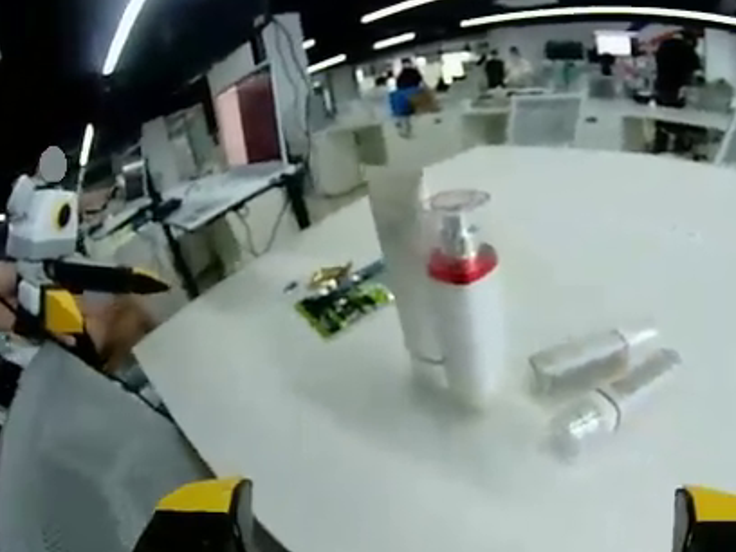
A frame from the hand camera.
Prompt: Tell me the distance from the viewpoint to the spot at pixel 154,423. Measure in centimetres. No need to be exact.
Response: About 35 cm

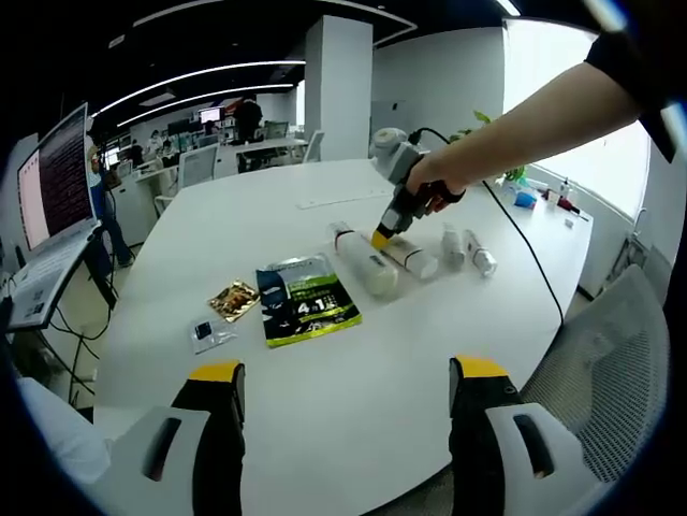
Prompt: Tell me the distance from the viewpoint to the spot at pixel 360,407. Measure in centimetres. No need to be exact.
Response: About 18 cm

